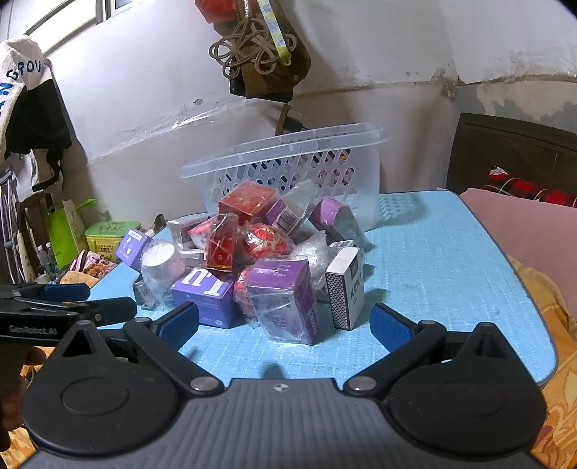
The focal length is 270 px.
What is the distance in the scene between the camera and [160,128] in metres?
0.981

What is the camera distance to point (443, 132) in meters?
1.030

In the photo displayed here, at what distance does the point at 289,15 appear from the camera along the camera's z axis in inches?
31.96

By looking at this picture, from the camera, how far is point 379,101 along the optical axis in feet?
3.225

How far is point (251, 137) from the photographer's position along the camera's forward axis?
40.57 inches

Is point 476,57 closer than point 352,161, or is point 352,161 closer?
point 352,161

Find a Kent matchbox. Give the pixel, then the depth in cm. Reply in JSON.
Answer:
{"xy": [344, 287], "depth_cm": 17.9}

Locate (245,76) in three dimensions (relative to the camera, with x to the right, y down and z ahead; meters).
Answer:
(-0.128, -0.528, 0.738)

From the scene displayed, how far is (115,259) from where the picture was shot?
3.315ft

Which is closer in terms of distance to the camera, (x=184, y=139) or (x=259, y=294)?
(x=259, y=294)

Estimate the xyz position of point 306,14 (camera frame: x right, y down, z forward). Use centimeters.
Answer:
(8.6, -93.5, 81.4)

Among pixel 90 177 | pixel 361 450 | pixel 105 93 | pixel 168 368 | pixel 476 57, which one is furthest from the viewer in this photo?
pixel 90 177

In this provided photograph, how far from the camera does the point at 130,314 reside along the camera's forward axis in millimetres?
170

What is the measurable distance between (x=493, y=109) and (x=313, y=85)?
2.569ft

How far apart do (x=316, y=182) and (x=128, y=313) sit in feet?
0.789

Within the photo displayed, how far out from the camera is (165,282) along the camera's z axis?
0.229 m

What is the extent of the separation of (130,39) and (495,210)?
155.3 cm

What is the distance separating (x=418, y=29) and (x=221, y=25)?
2.844ft
